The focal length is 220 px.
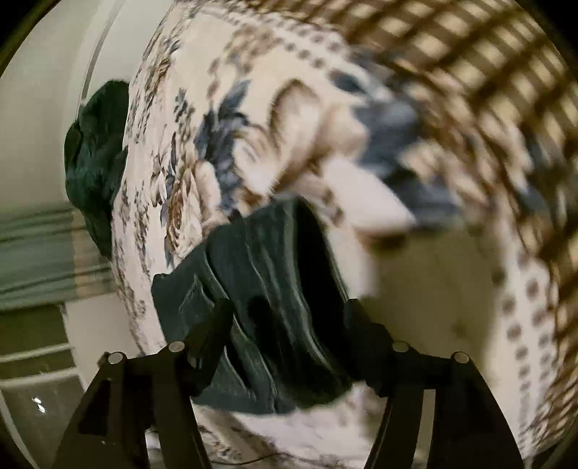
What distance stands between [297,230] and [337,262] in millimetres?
35

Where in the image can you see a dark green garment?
[98,170]

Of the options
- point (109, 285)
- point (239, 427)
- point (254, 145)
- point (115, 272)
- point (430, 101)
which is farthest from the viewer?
point (109, 285)

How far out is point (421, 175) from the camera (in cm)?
10.6

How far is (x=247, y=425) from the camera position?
11.98 inches

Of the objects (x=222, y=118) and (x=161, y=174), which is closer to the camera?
(x=222, y=118)

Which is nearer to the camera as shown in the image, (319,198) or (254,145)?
(319,198)

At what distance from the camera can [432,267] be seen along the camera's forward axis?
4.30 inches

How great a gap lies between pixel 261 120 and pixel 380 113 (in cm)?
10.8

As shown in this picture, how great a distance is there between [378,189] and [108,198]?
4.296ft

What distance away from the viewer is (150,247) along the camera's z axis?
457 mm

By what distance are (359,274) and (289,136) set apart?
11.6 centimetres

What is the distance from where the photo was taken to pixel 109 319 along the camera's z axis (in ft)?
4.096

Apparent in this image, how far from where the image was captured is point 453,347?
3.96 inches

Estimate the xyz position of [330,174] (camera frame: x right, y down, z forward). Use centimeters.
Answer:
(2.9, -4.8, 14.4)

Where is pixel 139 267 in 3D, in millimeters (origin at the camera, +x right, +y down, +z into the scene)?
(-463, 71, 582)

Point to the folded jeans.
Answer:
[275, 307]

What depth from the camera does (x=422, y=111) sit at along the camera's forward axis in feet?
0.313

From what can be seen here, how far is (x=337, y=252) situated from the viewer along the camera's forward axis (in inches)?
5.88
